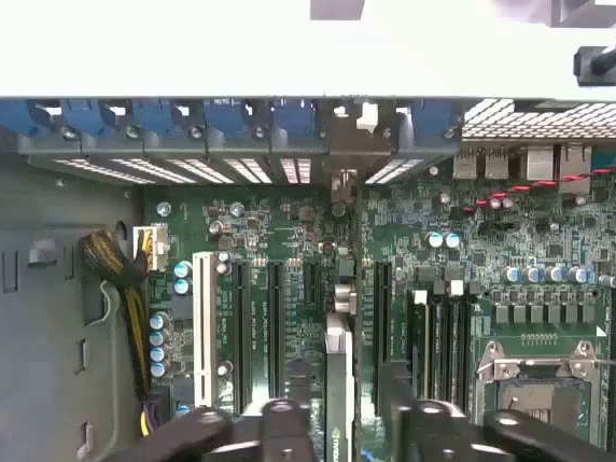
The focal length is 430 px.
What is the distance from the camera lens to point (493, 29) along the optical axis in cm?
9.6

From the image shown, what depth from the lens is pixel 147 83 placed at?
0.312 ft

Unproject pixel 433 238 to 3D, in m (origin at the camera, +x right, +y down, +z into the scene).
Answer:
(0.071, 0.004, 0.236)

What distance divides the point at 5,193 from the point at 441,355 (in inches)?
8.70

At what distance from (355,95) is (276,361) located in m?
0.18

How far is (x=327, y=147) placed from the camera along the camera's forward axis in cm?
13.9

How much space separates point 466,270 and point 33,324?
0.21 meters

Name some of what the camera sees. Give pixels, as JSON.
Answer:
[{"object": "gpu", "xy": [338, 402]}]

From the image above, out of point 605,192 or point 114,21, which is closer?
point 114,21

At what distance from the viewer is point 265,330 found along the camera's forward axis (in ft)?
0.80

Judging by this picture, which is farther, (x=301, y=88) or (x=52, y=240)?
(x=52, y=240)

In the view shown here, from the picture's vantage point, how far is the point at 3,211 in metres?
0.14

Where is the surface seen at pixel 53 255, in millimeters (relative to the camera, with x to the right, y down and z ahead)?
(-101, 10, 169)

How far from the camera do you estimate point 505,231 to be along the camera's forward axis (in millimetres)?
233

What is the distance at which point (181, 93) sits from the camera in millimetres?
95

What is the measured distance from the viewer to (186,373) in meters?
0.24

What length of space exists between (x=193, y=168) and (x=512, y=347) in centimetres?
20.4
